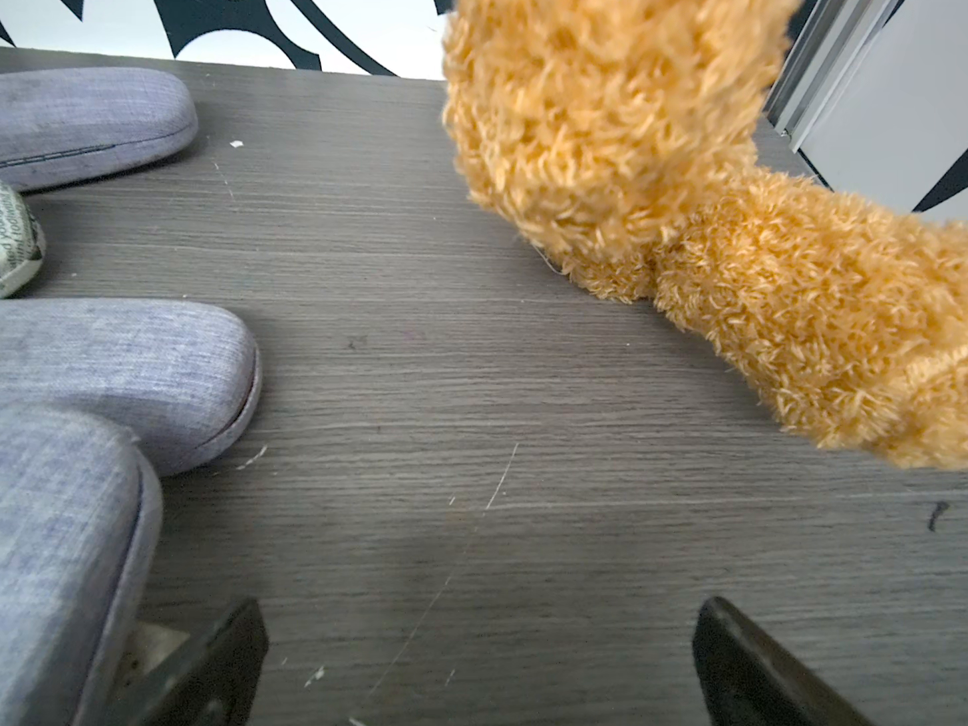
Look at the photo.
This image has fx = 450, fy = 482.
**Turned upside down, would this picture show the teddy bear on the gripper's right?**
No.

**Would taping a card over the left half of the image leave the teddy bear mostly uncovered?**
Yes.

